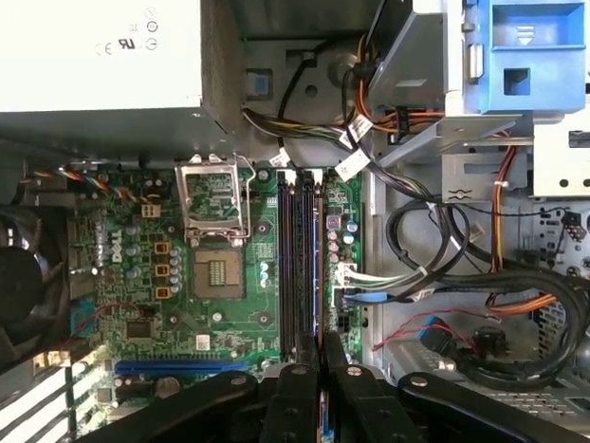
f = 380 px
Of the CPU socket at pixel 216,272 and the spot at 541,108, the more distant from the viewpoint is the CPU socket at pixel 216,272.
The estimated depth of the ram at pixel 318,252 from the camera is 301 millimeters.
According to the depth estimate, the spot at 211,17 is 185 millimeters from the camera.
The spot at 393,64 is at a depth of 218 millimeters.
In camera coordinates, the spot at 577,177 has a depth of 162 millimeters.
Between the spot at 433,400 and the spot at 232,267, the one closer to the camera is the spot at 433,400.
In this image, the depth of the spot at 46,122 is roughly 186 millimeters.
